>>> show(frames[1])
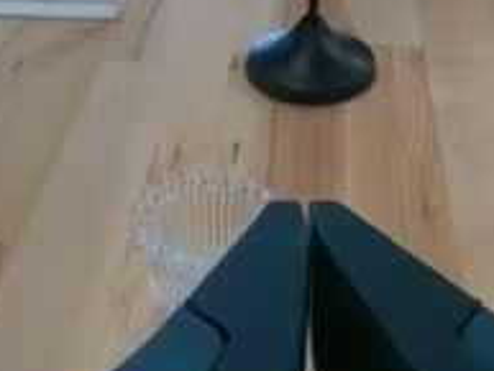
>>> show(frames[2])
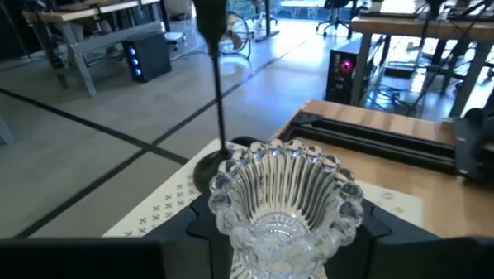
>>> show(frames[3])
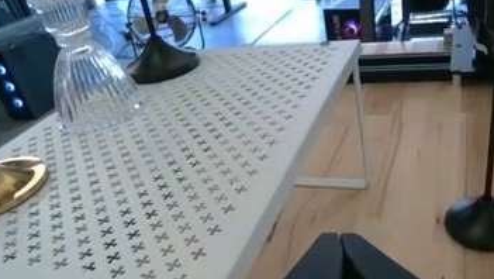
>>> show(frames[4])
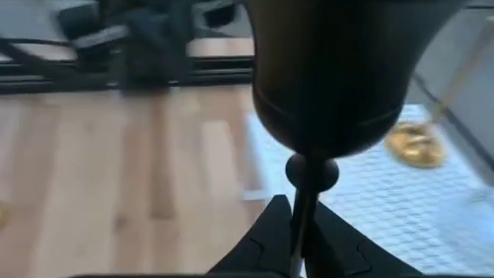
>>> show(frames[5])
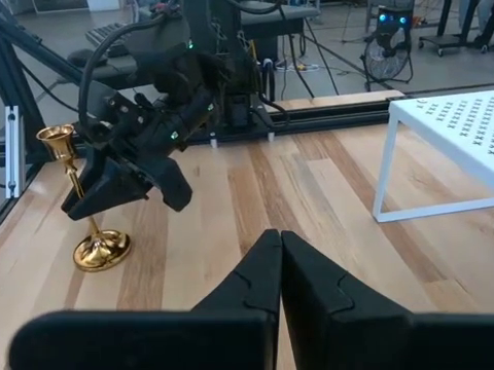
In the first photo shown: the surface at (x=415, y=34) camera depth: 19.1in
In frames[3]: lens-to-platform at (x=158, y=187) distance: 10.4in
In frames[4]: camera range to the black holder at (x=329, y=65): 2.5in
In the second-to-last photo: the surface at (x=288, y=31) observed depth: 2.5in
